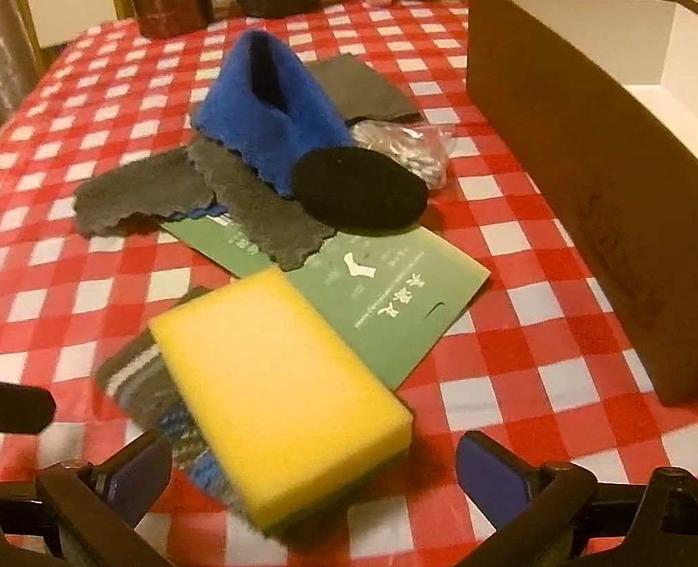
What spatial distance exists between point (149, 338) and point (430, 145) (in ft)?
0.778

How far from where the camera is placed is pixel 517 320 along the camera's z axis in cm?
27.7

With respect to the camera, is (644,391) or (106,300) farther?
(106,300)

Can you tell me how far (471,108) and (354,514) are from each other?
0.356m

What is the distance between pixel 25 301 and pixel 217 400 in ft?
0.690

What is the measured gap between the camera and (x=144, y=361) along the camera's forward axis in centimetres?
24.6

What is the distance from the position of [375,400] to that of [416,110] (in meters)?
0.301

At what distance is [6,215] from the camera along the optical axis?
38.5 cm

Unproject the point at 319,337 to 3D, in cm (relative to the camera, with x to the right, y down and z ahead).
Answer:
(-1.2, 2.2, 21.5)

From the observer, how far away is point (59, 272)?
1.081 ft

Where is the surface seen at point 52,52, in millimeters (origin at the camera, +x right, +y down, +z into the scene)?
(-951, -778, 1379)

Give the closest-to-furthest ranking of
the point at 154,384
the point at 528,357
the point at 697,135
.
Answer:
the point at 154,384 < the point at 528,357 < the point at 697,135

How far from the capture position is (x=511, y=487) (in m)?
0.100

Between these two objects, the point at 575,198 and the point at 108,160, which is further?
the point at 108,160

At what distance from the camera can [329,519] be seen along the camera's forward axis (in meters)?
0.209

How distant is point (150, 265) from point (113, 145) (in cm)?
19.0

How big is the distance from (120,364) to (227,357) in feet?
0.265

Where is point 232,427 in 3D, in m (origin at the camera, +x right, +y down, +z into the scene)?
(-0.044, 0.055, 0.189)

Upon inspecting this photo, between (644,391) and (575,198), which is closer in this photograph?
(644,391)

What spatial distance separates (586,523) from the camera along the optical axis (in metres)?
0.078

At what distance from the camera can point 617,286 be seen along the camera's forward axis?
0.882 ft

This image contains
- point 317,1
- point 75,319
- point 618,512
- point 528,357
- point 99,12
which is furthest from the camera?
point 99,12

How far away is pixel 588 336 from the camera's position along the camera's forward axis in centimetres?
26.6
